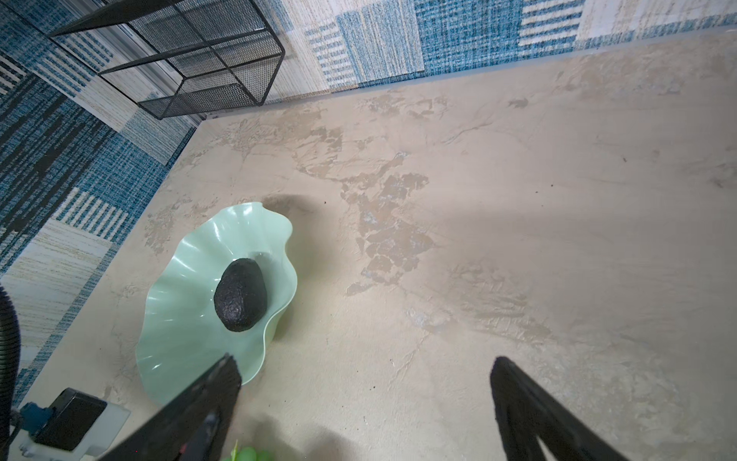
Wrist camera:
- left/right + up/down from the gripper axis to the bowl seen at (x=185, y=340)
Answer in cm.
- The gripper should go 22.6 centimetres to the left and 18.3 centimetres down.
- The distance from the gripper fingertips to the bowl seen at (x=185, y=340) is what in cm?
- Estimated at 34.0 centimetres.
